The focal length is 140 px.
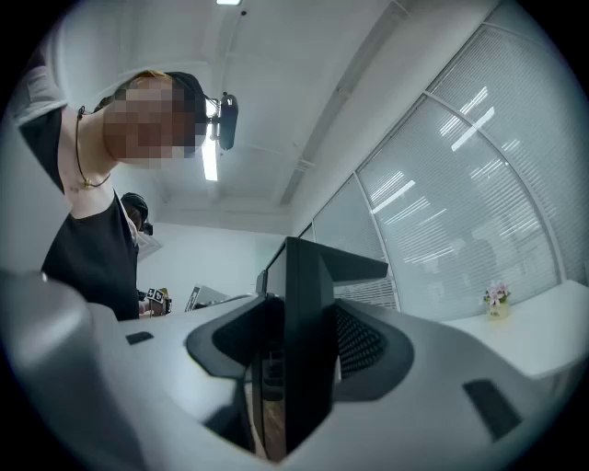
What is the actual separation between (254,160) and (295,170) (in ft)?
2.815

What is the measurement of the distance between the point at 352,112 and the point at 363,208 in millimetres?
1348

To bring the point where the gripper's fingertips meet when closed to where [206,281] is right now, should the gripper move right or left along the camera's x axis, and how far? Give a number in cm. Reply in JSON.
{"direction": "left", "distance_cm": 165.5}

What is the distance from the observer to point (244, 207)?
10.207 feet

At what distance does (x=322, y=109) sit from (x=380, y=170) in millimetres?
1254

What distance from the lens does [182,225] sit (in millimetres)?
2493

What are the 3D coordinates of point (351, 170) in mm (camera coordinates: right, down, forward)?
(644, -731, 1484)

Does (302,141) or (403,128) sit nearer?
(403,128)

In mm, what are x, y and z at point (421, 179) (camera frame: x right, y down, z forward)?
(924, -394, 784)

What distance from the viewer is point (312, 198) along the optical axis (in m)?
2.362

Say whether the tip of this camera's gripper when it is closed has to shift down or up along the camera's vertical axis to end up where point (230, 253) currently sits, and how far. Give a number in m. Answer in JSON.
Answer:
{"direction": "down", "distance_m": 0.355}

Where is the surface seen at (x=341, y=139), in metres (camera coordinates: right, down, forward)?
(0.632, -1.292, 1.653)

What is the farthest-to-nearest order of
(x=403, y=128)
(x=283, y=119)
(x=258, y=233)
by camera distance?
(x=258, y=233) → (x=283, y=119) → (x=403, y=128)

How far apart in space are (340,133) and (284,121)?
86.2 cm

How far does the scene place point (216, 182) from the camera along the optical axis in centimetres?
247.8

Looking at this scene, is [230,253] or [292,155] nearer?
[292,155]

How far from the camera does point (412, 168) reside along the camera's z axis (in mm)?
840

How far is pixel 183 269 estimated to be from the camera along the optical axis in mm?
2187

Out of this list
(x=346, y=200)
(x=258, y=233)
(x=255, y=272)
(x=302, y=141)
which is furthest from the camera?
(x=258, y=233)

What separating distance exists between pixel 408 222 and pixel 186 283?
3296 millimetres

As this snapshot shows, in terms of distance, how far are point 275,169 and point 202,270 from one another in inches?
94.78

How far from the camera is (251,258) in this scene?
8.824 feet

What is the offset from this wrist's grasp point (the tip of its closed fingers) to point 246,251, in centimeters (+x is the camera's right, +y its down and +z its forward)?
(-100.3, 32.4, 260.4)

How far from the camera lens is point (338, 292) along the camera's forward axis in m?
1.520

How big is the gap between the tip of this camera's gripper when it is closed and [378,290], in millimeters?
1255

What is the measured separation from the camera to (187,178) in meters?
2.336

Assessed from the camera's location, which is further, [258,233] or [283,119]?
[258,233]
